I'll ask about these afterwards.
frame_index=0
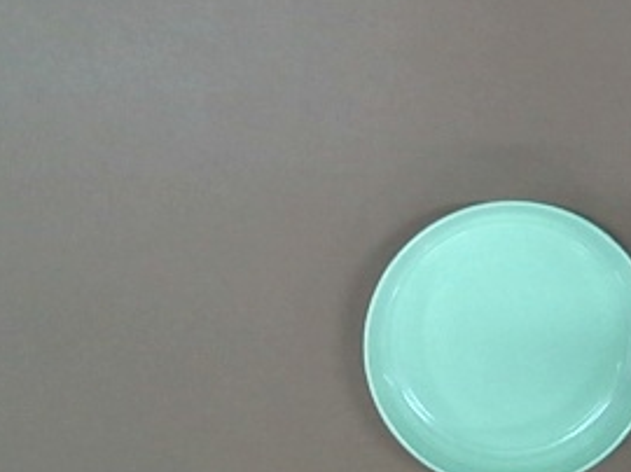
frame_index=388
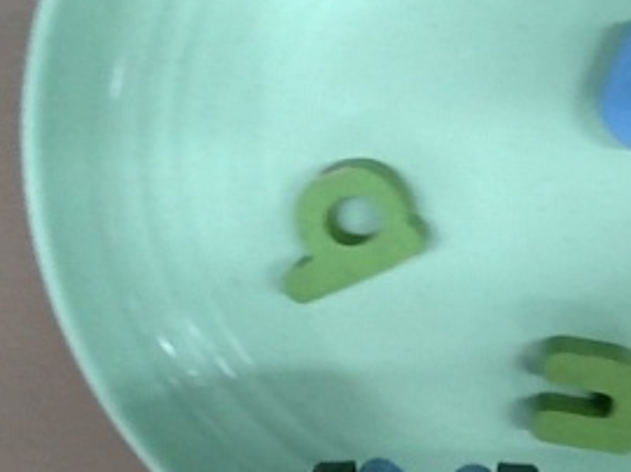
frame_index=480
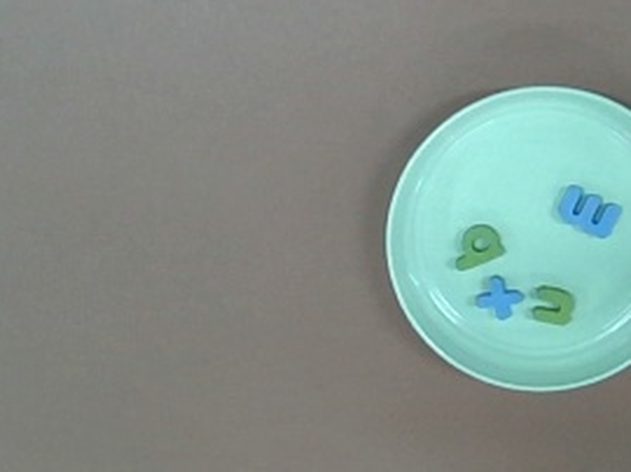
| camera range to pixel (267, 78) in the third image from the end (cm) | 62.9 |
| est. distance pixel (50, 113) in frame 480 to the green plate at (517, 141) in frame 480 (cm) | 30.2 |
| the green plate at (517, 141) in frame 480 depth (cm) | 57.0 |
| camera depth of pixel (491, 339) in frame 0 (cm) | 62.5 |
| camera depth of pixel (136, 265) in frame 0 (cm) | 65.8 |
